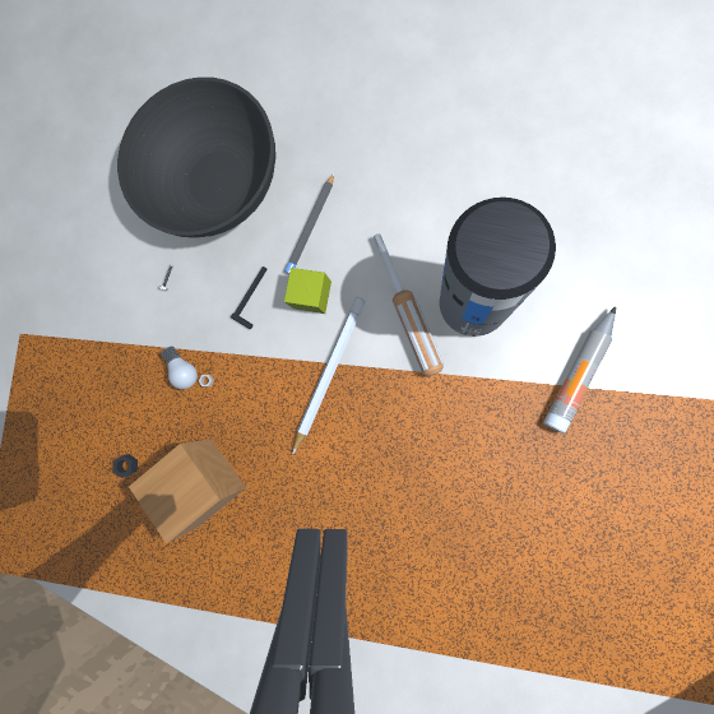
Tell me the end-effector-frame translation to the cube located at (307,290). Use cm. Format: JSON Count right and down and forward as positive.
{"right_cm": -2.9, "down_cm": -2.7, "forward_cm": 24.7}
Tell me the end-effector-frame translation to the screwdriver. Use cm. Format: JSON Count right and down and forward as positive.
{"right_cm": 5.0, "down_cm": -0.6, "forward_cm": 23.7}
Tell me the end-effector-frame translation to the hex key. Use cm. Format: JSON Count right and down and forward as positive.
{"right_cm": -8.2, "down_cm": -1.4, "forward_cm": 27.6}
